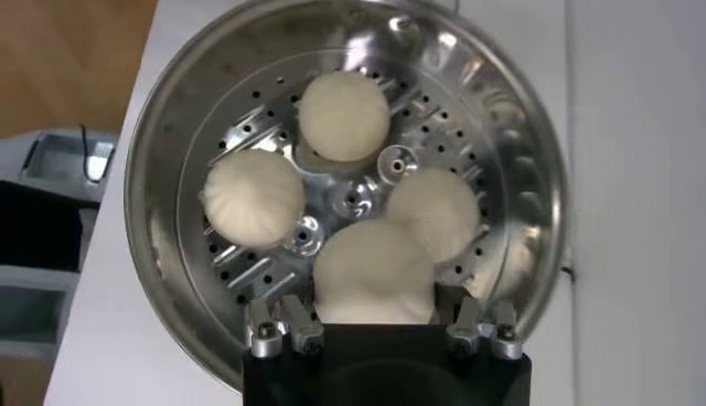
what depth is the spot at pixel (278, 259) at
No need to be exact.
It's roughly 29 centimeters from the lens.
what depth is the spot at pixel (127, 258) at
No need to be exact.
It's roughly 42 centimeters from the lens.
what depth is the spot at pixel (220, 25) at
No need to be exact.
It's roughly 25 centimeters from the lens.
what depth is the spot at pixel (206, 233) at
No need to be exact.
It's roughly 29 centimeters from the lens.
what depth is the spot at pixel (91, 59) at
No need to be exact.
It's roughly 123 centimeters from the lens.
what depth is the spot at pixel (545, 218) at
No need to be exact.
It's roughly 25 centimeters from the lens.
